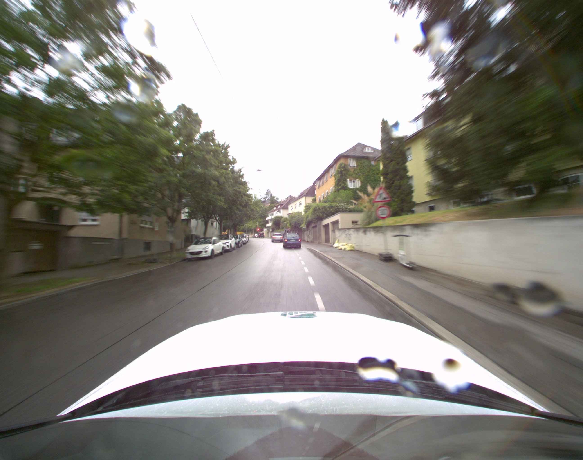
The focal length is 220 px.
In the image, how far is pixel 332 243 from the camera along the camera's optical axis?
21.0m

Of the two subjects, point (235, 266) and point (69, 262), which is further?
point (69, 262)

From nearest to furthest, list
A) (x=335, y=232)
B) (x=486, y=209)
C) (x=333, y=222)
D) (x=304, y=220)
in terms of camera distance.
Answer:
(x=486, y=209) < (x=335, y=232) < (x=333, y=222) < (x=304, y=220)

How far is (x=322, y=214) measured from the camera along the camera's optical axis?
27.7m

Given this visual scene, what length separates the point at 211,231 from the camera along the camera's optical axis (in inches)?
1473

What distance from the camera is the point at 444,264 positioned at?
6449mm

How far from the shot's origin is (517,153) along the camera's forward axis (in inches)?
180

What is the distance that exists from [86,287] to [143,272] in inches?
120

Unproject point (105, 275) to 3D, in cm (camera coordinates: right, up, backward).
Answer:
(-841, -205, -966)

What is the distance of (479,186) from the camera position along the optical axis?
519 centimetres

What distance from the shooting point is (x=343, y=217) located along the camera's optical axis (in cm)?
2127

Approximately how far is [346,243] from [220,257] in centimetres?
927

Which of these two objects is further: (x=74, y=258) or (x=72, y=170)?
(x=74, y=258)

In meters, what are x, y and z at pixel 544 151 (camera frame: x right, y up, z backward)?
(4.67, 1.43, -4.09)

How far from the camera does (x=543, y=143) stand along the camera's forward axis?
4.15 metres

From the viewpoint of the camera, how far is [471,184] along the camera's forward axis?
6242mm

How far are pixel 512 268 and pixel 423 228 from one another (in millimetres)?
3099

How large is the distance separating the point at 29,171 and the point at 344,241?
16.2m

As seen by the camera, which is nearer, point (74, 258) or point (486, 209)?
point (486, 209)

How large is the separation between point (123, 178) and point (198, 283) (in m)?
6.76

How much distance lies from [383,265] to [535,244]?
4601mm

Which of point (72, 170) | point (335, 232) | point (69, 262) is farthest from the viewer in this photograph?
point (335, 232)

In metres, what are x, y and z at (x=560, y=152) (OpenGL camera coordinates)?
(4.55, 1.29, -3.75)
